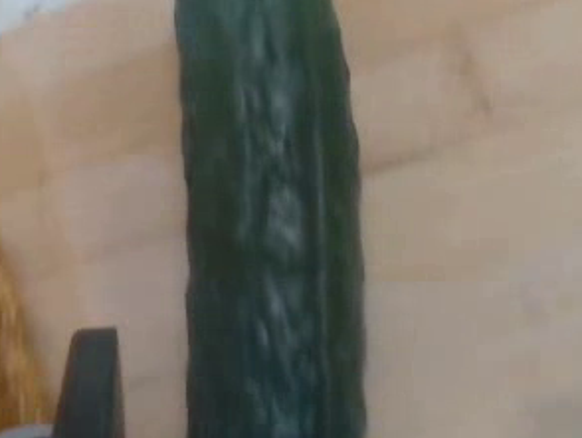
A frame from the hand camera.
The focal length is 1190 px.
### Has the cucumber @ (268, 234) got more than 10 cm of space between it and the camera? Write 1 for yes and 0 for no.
1

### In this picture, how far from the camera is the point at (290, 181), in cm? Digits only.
25.8

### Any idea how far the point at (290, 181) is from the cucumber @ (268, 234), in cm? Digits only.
1.3

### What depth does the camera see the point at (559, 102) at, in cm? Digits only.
28.6

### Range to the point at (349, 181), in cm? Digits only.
27.0

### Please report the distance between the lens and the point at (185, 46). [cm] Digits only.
27.5

